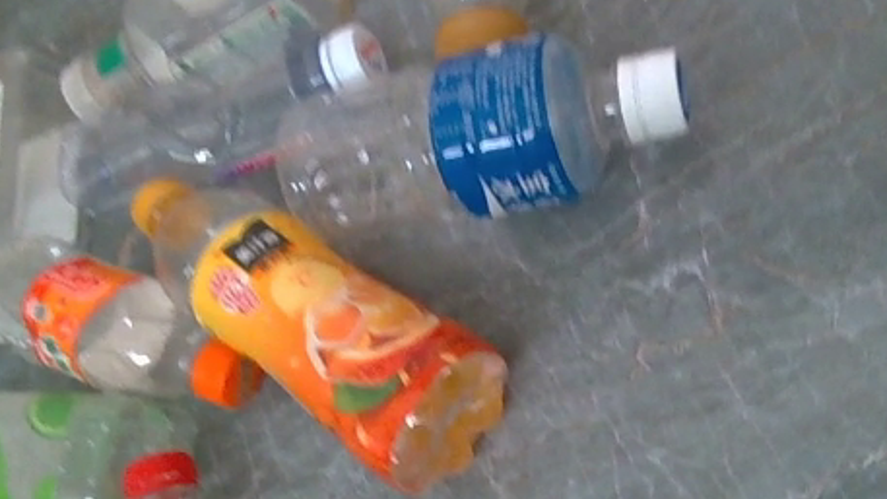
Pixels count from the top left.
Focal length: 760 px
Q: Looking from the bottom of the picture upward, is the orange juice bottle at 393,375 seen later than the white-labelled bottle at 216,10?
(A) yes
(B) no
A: (B) no
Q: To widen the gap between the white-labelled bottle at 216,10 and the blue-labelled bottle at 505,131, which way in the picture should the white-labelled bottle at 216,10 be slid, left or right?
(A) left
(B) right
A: (A) left
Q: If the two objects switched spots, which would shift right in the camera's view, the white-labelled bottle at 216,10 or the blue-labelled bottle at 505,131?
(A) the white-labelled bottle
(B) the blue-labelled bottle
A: (A) the white-labelled bottle
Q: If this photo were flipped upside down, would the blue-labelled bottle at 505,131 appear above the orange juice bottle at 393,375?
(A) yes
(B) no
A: (B) no
